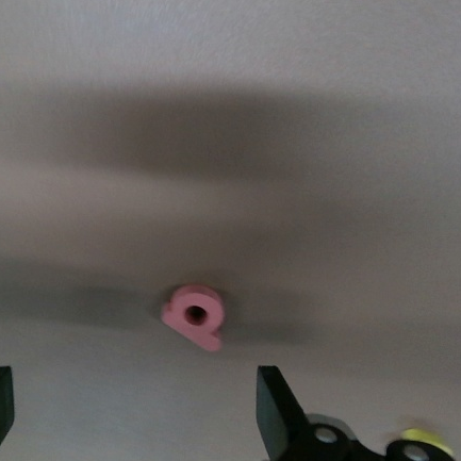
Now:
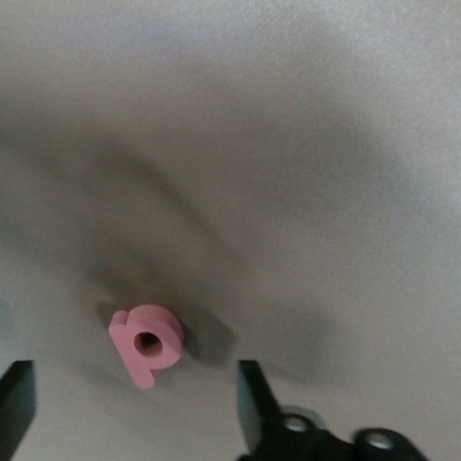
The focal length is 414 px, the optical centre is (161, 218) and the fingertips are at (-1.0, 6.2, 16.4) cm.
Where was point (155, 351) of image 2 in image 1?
[204, 318]
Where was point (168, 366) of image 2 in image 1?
[220, 324]
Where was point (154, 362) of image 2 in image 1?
[206, 327]
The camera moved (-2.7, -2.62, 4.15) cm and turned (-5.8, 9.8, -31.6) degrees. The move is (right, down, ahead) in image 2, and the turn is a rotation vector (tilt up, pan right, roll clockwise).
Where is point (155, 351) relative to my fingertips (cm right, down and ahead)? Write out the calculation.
Same point in image 1: (204, 318)
Lens distortion: small
Without the rotation = (204, 318) rotated by (5.8, -9.8, 31.6) degrees = (89, 266)
Parallax in y = 266 − 351 = -85 px
Pixels from centre = 266 − 218 = 48 px
Depth = (focal length × move down − pixels from centre × move ahead) / parallax = (414 × (-2.62) − 48 × 4.15) / (-85) = (-1084.68 − 199.2) / (-85) = -1283.88 / (-85) = 15.1 cm
Right of the camera = (x − centre x) × depth / focal length = (155 − 161) × 15.1 / 414 = -0.2 cm
Down from the camera = (y − centre y) × depth / focal length = (351 − 218) × 15.1 / 414 = 4.9 cm
Offset = (right, down, depth) − fingertips = (-0.2, 4.9, 15.1) − (-1.0, 6.2, 16.4) = (0.8, -1.3, -1.3) cm
Is that point where the fingertips would close? maybe
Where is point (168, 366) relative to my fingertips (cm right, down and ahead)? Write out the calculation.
Same point in image 1: (220, 324)
Lens distortion: small
Without the rotation = (220, 324) rotated by (5.8, -9.8, 31.6) degrees = (100, 278)
Parallax in y = 278 − 366 = -88 px
Pixels from centre = 278 − 218 = 60 px
Depth = (focal length × move down − pixels from centre × move ahead) / parallax = (414 × (-2.62) − 60 × 4.15) / (-88) = (-1084.68 − 249) / (-88) = -1333.68 / (-88) = 15.2 cm
Right of the camera = (x − centre x) × depth / focal length = (168 − 161) × 15.2 / 414 = 0.3 cm
Down from the camera = (y − centre y) × depth / focal length = (366 − 218) × 15.2 / 414 = 5.4 cm
Offset = (right, down, depth) − fingertips = (0.3, 5.4, 15.2) − (-1.0, 6.2, 16.4) = (1.3, -0.8, -1.2) cm
Is that point where the fingertips would close? yes
